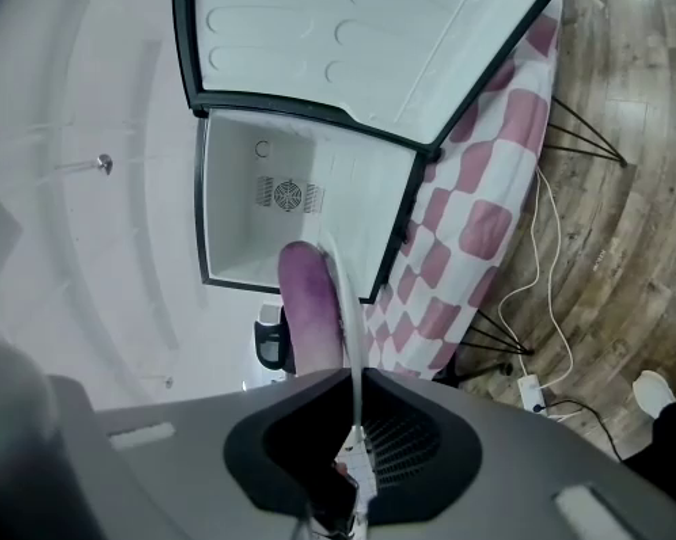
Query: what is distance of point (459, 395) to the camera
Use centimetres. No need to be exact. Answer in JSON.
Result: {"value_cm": 7}
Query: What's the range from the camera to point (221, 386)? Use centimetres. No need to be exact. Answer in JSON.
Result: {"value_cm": 405}
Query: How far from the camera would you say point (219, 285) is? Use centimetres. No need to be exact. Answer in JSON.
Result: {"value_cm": 52}
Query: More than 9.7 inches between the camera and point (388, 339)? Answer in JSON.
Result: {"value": true}
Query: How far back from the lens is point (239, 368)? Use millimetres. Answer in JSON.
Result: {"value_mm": 3976}
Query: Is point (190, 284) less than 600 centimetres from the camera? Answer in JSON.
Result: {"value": true}
